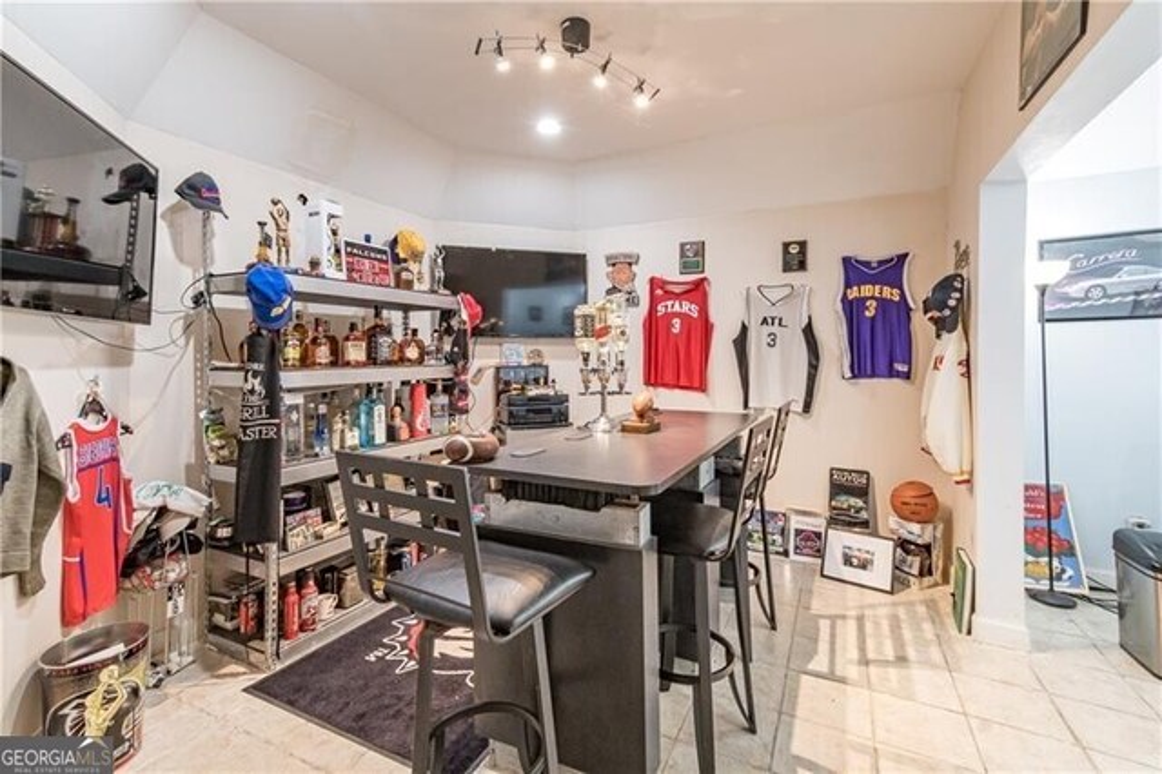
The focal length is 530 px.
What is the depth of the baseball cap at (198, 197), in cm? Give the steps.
Edge pixels: (179, 183), (227, 216)
Physical size ~ 25.8 cm
Size in pixels = sqrt((227 - 179)**2 + (216 - 183)**2) = 58 px
Depth = focal length * physical size / size in pixels = 530 * 25.8 / 58 = 235.8 cm
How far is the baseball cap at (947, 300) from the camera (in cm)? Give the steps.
Edge pixels: (945, 275), (942, 334)
Physical size ~ 30.8 cm
Size in pixels = sqrt((945 - 942)**2 + (334 - 275)**2) = 59 px
Depth = focal length * physical size / size in pixels = 530 * 30.8 / 59 = 276.7 cm
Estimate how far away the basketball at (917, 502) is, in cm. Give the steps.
Edge pixels: (889, 502), (939, 502)
Physical size ~ 30.3 cm
Size in pixels = 939 - 889 = 50 px
Depth = focal length * physical size / size in pixels = 530 * 30.3 / 50 = 321.2 cm
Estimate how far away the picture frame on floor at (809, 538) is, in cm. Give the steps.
Edge pixels: (806, 510), (806, 560)
Physical size ~ 34.1 cm
Size in pixels = 560 - 510 = 50 px
Depth = focal length * physical size / size in pixels = 530 * 34.1 / 50 = 361.5 cm
